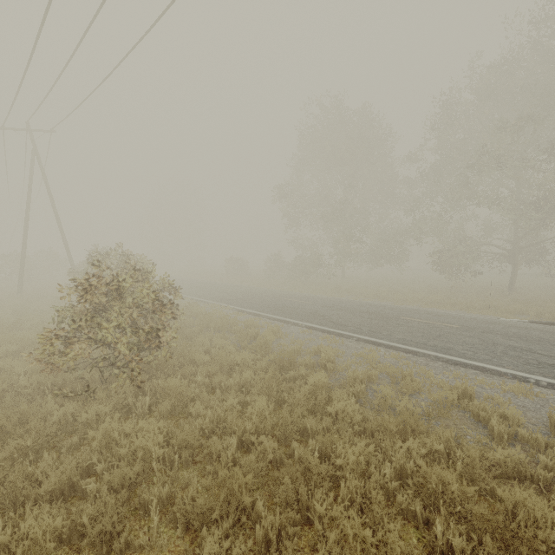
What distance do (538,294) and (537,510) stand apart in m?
24.4

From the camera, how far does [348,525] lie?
273 centimetres

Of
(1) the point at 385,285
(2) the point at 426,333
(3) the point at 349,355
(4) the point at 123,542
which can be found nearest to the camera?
(4) the point at 123,542

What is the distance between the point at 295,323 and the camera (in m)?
12.2

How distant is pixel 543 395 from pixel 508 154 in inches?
822

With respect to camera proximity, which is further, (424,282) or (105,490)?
(424,282)

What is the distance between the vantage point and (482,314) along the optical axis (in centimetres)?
1461

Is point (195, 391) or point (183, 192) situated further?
point (183, 192)

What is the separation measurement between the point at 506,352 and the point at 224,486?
8.91 meters

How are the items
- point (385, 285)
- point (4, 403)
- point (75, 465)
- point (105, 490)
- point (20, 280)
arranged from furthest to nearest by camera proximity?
point (385, 285) → point (20, 280) → point (4, 403) → point (75, 465) → point (105, 490)

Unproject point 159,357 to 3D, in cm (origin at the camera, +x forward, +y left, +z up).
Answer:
(688, 291, -199)

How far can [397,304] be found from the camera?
57.3 ft

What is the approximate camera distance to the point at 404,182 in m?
27.0

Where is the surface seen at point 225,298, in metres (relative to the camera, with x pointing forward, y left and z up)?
(18.08, 3.42, -1.38)

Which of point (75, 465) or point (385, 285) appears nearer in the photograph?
point (75, 465)

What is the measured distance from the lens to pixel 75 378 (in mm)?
6691

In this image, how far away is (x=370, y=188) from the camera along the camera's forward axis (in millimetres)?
28672

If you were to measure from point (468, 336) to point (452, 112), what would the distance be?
19254mm

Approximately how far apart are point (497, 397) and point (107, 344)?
863 cm

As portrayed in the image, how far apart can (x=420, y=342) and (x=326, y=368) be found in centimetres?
387

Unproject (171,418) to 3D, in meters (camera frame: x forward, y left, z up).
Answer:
(5.59, 2.14, -2.84)

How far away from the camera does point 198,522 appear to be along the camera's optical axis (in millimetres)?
3262

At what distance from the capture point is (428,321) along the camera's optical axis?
11898 millimetres
